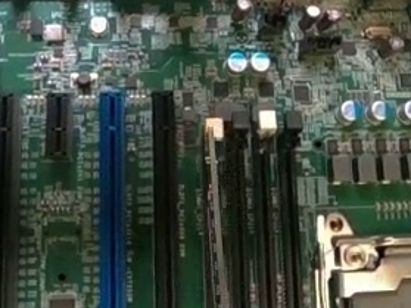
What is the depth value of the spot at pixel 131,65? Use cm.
23.4 cm
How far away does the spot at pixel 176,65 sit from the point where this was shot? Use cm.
23.6 cm
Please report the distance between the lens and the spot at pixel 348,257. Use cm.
22.9 cm
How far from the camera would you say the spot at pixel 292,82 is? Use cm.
24.1 cm
